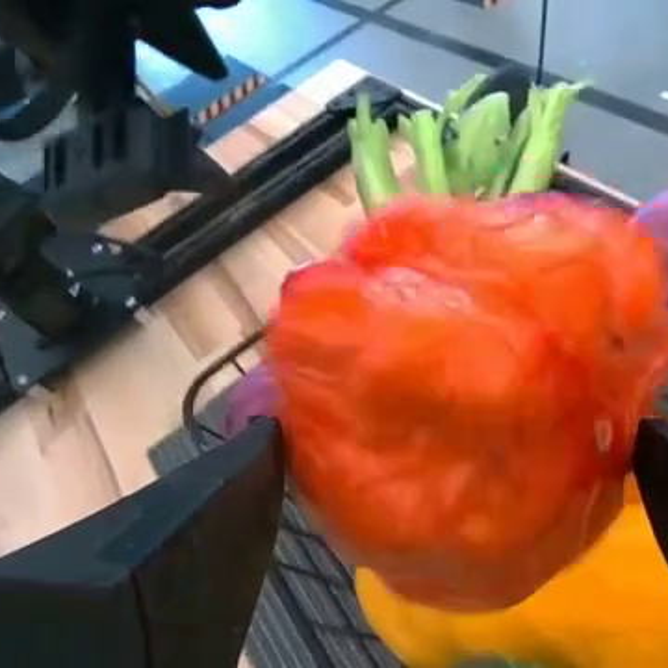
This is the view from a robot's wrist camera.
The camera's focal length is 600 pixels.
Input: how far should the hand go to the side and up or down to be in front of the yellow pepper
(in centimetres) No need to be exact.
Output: 5 cm to the right, 8 cm down
